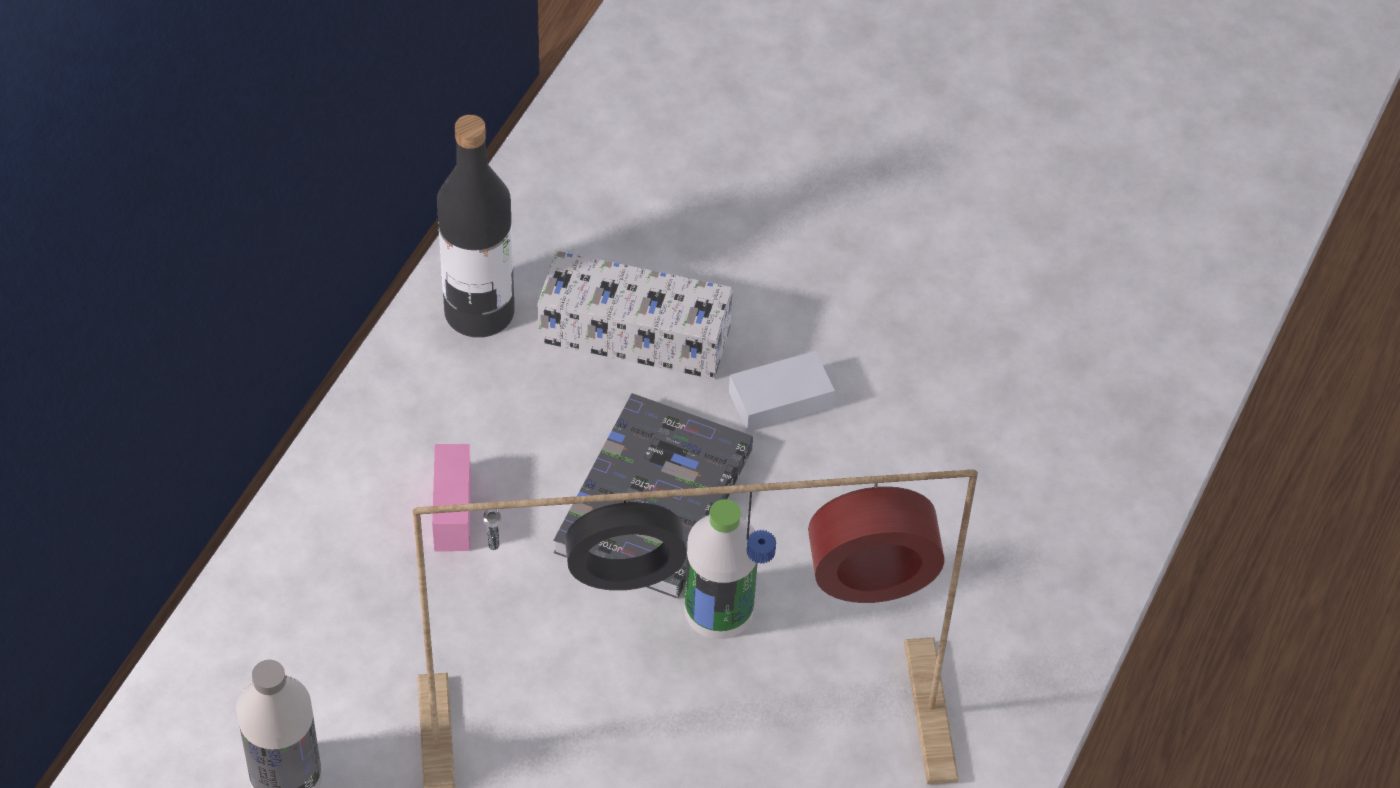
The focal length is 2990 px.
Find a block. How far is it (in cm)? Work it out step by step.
Position in the image: (781, 391)
Edges: (735, 404), (827, 378)
Span in pixels = √((827 - 735)² + (404 - 378)²) = 96 px
True span ≈ 10.3 cm
Depth = focal length · true span / span in pixels = 2990 · 10.3 / 96 = 320.8 cm
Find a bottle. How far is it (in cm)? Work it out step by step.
Position in the image: (278, 730)
Edges: (240, 731), (313, 720)
Span in pixels = √((313 - 240)² + (731 - 720)²) = 74 px
True span ≈ 6.8 cm
Depth = focal length · true span / span in pixels = 2990 · 6.8 / 74 = 274.8 cm
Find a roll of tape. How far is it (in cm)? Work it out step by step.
Position in the image: (619, 525)
Edges: (566, 552), (684, 539)
Span in pixels = √((684 - 566)² + (552 - 539)²) = 119 px
True span ≈ 10.4 cm
Depth = focal length · true span / span in pixels = 2990 · 10.4 / 119 = 261.3 cm
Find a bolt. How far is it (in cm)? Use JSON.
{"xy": [492, 527], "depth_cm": 258.3}
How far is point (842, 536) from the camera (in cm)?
259.7
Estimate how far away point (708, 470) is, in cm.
308.5
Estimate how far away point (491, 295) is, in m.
3.15
